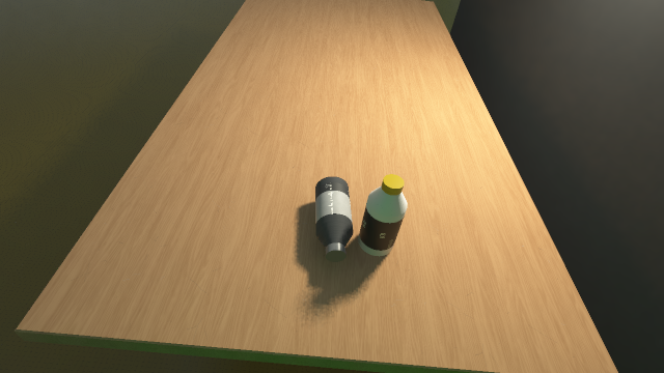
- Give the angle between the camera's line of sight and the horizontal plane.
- ~43°.
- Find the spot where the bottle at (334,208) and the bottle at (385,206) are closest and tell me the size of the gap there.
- ~1.3 centimetres.
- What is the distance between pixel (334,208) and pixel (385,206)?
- ~8.8 centimetres.
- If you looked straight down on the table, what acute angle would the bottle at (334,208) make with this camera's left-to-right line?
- ~88°.
